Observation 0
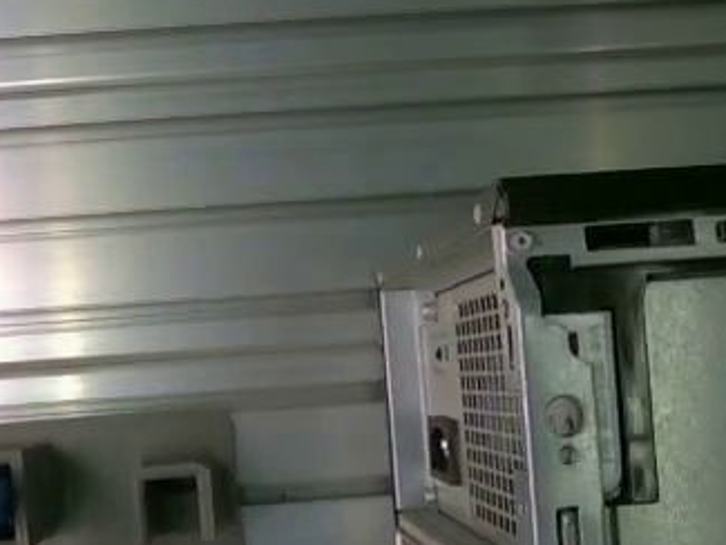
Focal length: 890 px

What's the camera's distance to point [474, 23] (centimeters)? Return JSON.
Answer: {"answer_cm": 40.2}
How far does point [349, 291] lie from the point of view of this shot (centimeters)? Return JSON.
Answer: {"answer_cm": 38.0}
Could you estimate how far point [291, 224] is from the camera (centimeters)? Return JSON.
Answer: {"answer_cm": 38.0}
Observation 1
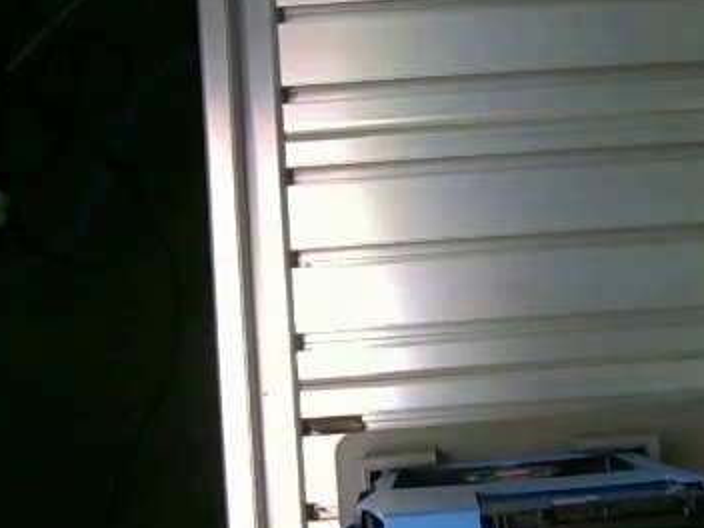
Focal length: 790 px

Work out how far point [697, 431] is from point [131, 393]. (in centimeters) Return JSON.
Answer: {"answer_cm": 101.3}
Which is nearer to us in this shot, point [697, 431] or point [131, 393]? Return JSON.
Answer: {"answer": "point [697, 431]"}
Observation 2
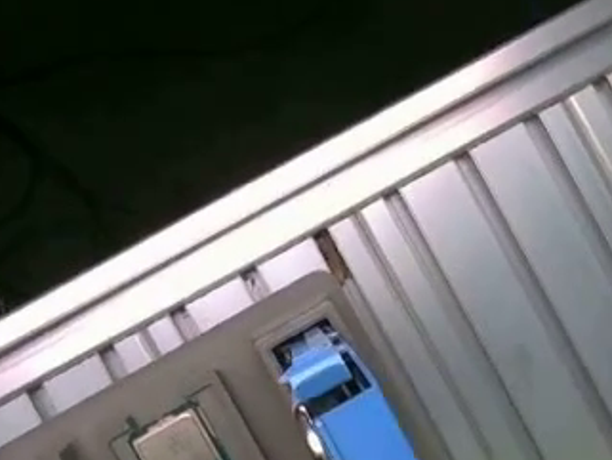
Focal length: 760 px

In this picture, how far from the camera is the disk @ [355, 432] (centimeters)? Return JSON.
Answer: {"answer_cm": 21.0}
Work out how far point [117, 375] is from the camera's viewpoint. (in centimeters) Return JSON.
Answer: {"answer_cm": 36.7}
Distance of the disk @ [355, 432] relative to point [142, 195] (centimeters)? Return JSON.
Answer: {"answer_cm": 102.6}
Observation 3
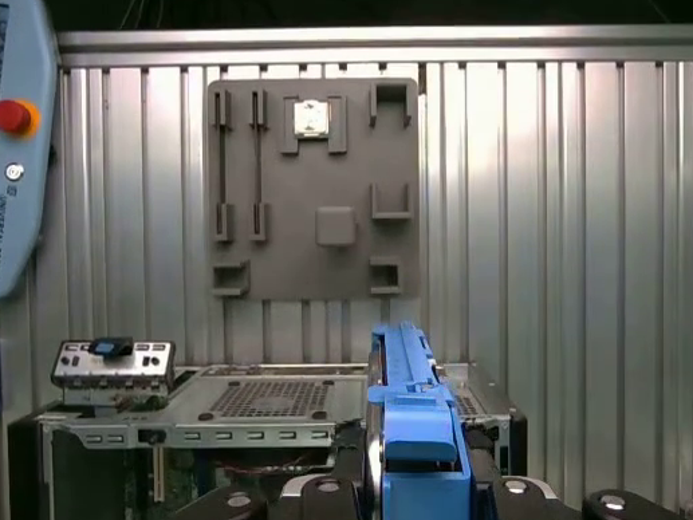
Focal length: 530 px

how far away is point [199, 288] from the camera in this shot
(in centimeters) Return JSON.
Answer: {"answer_cm": 54.1}
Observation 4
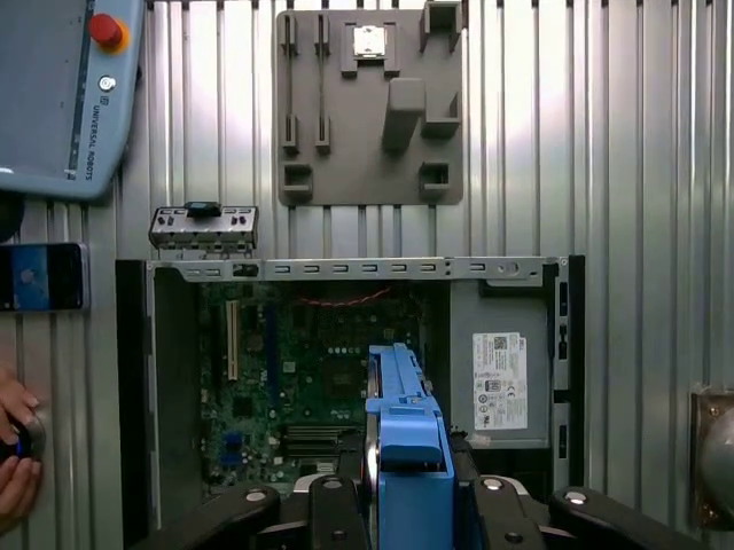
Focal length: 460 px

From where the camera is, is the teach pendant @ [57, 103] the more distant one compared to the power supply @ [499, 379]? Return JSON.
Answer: {"answer": true}
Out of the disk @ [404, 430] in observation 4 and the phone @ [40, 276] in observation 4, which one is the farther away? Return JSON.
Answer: {"answer": "phone"}
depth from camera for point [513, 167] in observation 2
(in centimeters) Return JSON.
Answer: {"answer_cm": 37.7}
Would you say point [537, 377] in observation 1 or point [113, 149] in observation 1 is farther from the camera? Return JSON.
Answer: {"answer": "point [113, 149] in observation 1"}
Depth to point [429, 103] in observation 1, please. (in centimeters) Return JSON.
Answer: {"answer_cm": 38.8}
